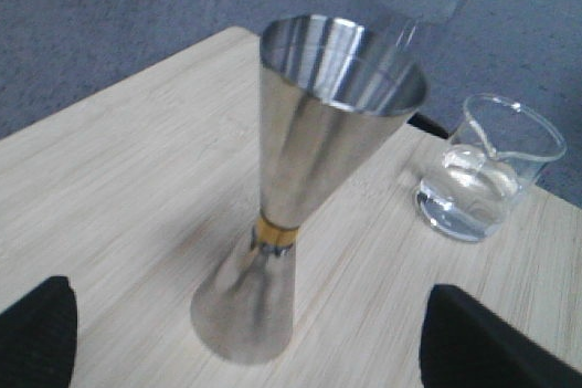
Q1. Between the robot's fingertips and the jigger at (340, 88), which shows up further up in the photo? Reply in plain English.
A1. The jigger at (340, 88) is further up in the photo.

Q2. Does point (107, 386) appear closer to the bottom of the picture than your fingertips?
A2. Yes.

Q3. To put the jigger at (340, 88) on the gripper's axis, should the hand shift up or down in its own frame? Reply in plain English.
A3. For pointing at the jigger at (340, 88), the required vertical shift in the gripper's own frame is up.

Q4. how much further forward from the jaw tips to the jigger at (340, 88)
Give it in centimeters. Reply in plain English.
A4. The axial distance from the jaws to the jigger at (340, 88) is 6.6 centimeters.

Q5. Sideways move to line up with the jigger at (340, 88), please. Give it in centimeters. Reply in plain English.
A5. In the left-right direction, the jigger at (340, 88) is displaced from the claw by 2.8 centimeters to the right.

